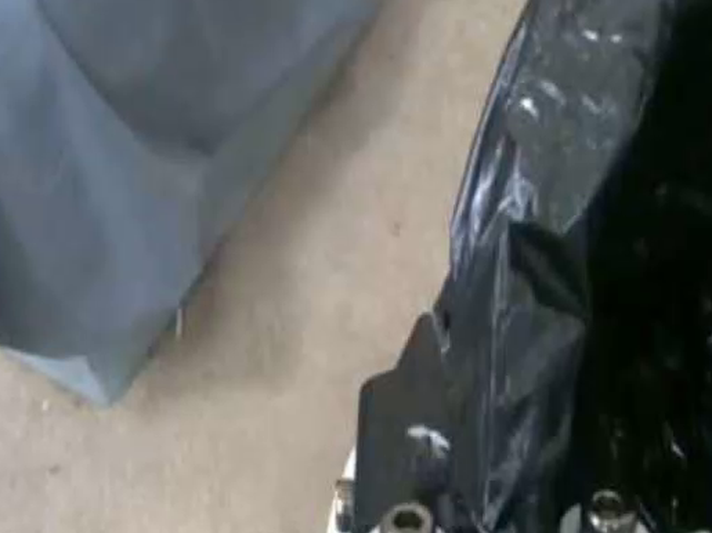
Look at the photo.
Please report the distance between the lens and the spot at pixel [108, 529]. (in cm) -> The spot at pixel [108, 529] sits about 51.3 centimeters away.
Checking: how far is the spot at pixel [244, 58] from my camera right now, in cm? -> The spot at pixel [244, 58] sits about 52.1 centimeters away.
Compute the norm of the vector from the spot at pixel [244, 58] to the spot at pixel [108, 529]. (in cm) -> That's roughly 28.7 centimeters.
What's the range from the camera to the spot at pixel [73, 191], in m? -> 0.395 meters.
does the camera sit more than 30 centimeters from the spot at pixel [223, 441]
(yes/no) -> yes
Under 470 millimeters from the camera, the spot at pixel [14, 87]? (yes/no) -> yes
